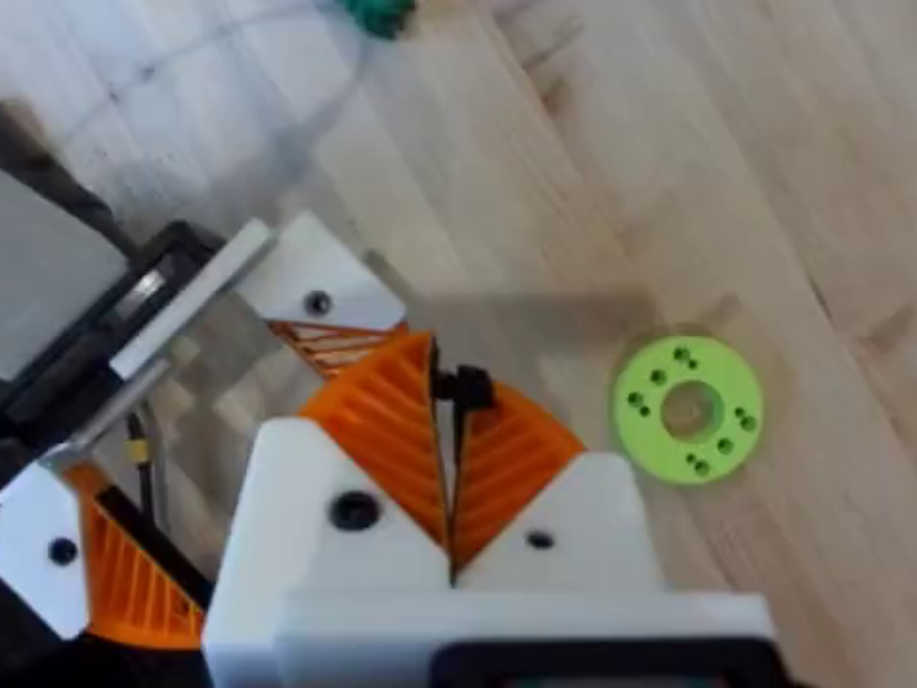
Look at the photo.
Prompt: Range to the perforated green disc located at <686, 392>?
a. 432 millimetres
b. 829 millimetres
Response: a. 432 millimetres

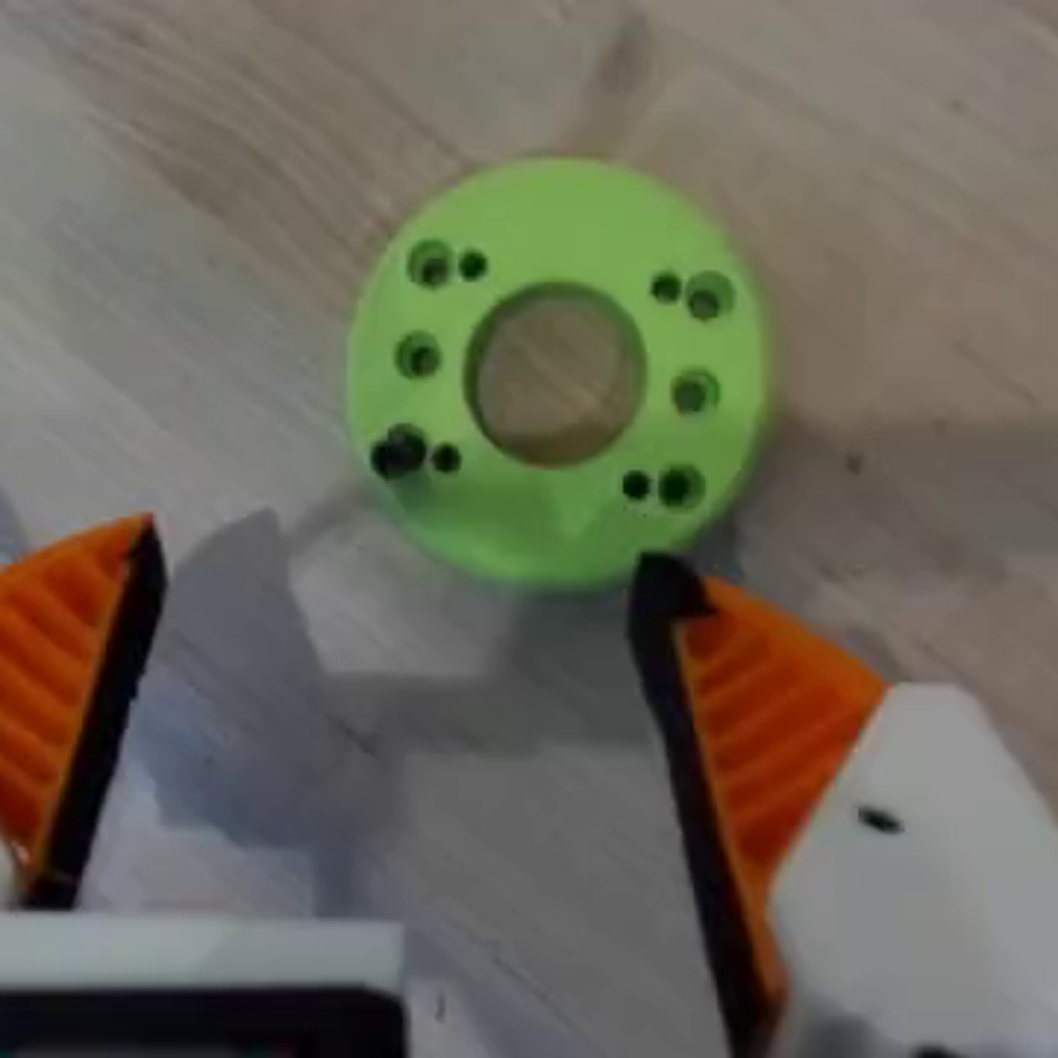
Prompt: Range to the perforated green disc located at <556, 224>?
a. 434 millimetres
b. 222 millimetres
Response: b. 222 millimetres

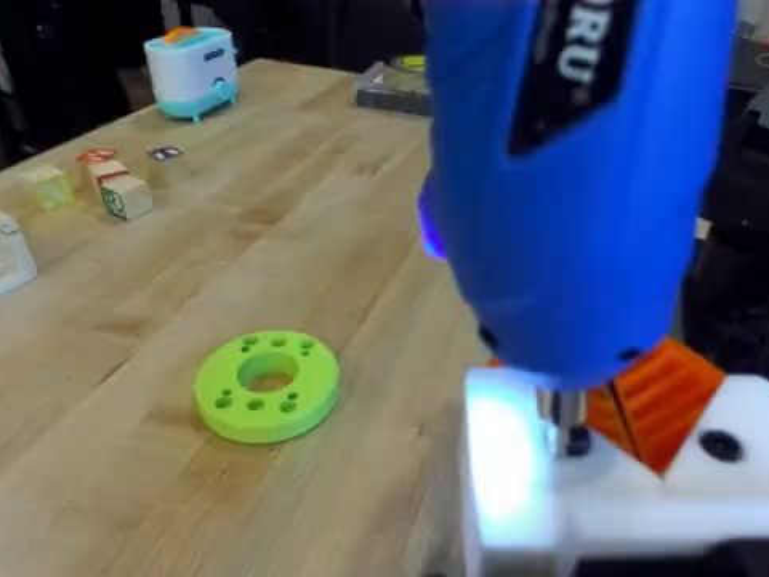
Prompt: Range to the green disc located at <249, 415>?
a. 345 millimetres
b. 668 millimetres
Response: a. 345 millimetres

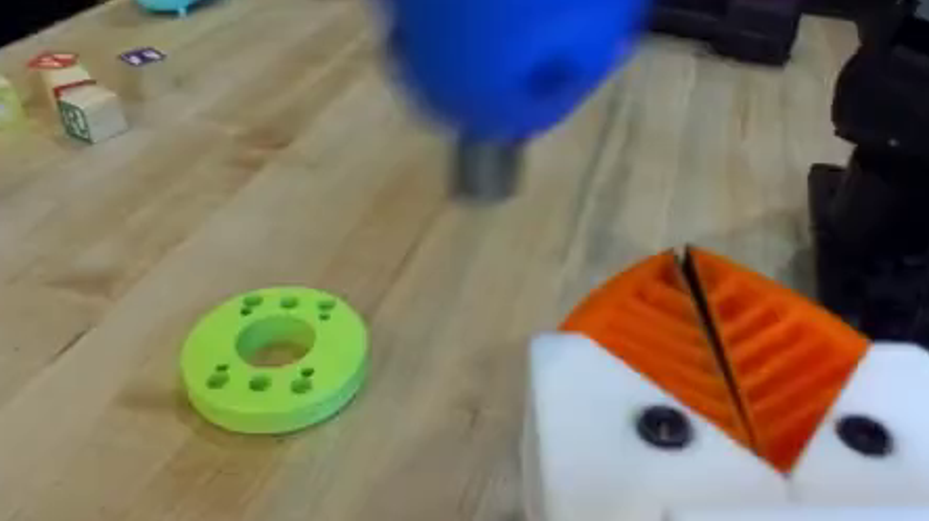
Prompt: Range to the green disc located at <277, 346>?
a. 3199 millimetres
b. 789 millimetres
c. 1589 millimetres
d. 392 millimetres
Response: d. 392 millimetres

